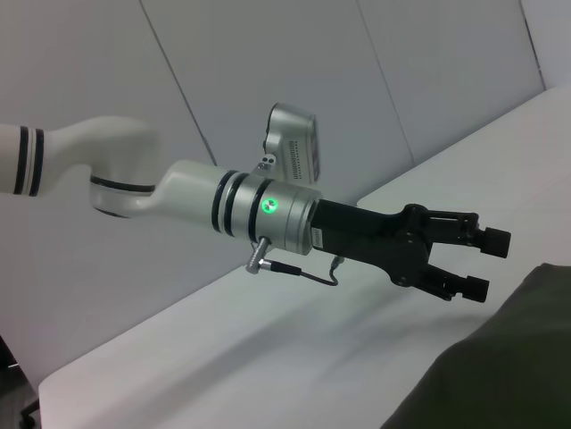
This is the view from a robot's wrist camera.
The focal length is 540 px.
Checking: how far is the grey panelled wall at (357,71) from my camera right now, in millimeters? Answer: Approx. 1014 millimeters.
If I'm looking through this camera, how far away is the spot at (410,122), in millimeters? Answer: Approx. 1078 millimeters.
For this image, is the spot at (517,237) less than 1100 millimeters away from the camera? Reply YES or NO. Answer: YES.
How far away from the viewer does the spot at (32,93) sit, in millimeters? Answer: Approx. 774 millimeters.
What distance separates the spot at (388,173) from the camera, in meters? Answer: Approx. 1.062 meters.
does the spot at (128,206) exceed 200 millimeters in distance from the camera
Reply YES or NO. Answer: YES.
